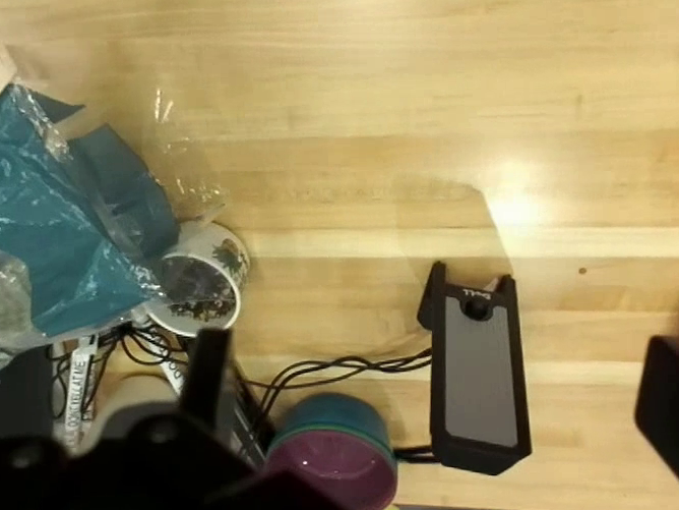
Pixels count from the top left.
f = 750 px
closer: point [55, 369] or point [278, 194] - point [278, 194]
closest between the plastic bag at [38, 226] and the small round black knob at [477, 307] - the plastic bag
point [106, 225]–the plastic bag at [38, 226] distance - 42 millimeters
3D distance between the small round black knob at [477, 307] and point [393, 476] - 189 millimeters
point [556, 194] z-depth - 554 millimeters
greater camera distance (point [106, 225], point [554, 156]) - point [554, 156]
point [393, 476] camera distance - 651 millimeters
